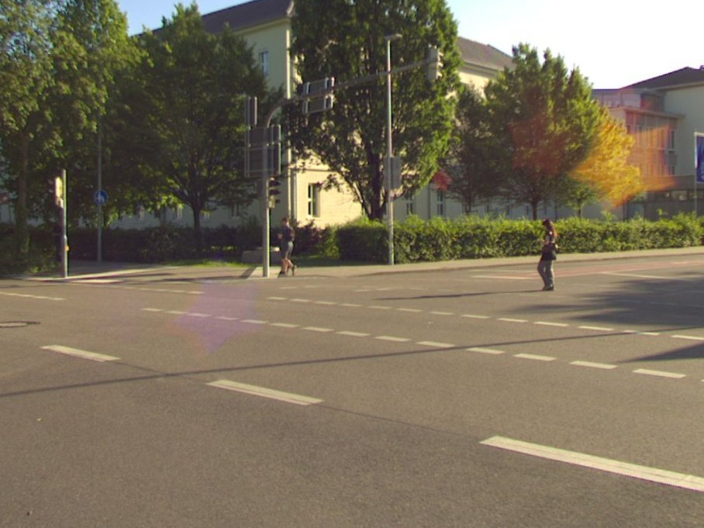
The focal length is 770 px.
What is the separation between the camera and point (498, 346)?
32.7 ft

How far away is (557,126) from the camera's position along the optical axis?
42.3 meters

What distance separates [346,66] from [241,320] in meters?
22.9

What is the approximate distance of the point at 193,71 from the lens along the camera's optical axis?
3304 cm

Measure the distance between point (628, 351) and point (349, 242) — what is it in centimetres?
2195

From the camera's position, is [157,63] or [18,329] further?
[157,63]

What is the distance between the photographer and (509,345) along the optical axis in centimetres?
1010

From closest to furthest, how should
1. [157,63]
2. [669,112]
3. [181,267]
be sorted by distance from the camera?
[181,267] < [157,63] < [669,112]

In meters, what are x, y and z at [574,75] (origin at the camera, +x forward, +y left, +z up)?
(44.20, -12.73, 10.51)

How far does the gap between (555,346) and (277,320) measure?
4660mm

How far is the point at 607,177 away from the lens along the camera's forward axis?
43645 mm

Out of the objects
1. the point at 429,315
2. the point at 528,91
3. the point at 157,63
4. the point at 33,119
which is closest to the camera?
the point at 429,315

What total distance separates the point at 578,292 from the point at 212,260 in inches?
704

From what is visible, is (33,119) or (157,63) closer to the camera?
(33,119)

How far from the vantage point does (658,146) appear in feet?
231

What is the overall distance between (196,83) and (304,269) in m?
9.87

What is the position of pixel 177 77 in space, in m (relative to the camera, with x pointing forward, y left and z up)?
(32.19, 7.39, 7.68)

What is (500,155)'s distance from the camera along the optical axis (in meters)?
40.7

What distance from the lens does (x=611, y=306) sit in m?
15.8

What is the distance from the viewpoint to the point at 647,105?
242 ft

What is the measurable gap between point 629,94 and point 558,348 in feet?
217

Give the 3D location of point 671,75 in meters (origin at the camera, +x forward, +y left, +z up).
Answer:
(77.09, -31.68, 18.23)

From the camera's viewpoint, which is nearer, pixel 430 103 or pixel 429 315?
pixel 429 315
